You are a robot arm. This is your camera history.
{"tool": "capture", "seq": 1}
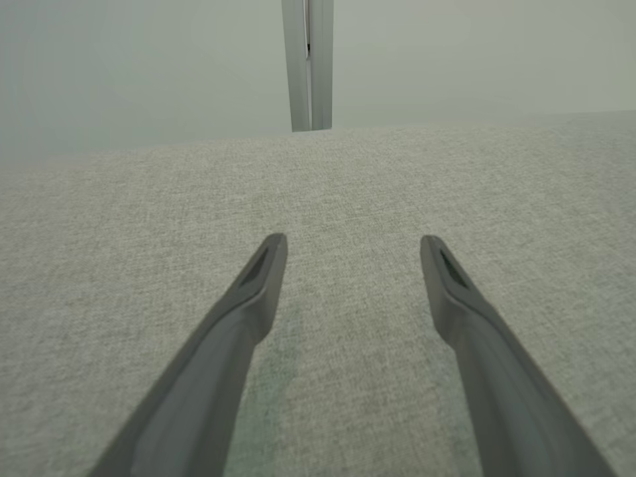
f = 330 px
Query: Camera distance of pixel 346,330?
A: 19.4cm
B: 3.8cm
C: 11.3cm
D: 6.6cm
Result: C
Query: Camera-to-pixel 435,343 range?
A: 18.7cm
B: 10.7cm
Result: B
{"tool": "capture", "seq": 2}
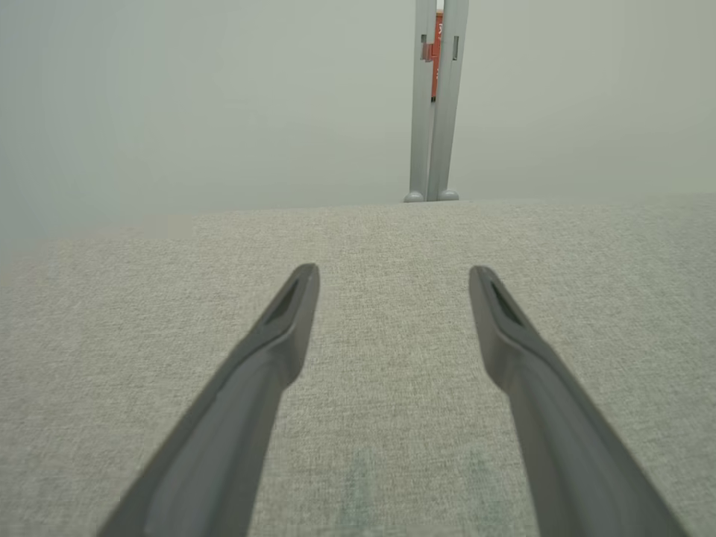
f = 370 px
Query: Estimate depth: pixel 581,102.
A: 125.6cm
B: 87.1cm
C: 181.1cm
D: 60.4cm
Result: D
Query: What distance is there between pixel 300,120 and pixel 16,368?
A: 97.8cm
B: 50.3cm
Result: B
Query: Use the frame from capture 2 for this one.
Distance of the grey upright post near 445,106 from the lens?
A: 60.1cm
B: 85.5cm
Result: A
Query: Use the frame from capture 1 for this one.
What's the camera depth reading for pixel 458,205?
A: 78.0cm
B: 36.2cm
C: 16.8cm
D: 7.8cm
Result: C
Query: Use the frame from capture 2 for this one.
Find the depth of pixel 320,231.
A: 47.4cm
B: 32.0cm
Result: B
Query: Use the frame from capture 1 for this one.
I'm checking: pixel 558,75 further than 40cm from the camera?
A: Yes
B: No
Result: A
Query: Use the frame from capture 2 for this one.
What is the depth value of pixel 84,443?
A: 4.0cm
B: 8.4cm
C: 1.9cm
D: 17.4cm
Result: D
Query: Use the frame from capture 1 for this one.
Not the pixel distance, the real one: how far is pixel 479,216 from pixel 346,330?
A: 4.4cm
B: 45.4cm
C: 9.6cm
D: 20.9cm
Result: C
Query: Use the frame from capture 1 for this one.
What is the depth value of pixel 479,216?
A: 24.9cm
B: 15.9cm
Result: B
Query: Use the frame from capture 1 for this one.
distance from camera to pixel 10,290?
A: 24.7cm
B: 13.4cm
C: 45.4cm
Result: B
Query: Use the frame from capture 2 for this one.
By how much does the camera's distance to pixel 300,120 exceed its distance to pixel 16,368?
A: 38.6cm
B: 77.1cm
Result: A
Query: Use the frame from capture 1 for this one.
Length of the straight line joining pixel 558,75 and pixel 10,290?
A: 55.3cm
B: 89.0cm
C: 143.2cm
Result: B
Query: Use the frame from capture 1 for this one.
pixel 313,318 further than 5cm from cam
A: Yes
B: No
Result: A
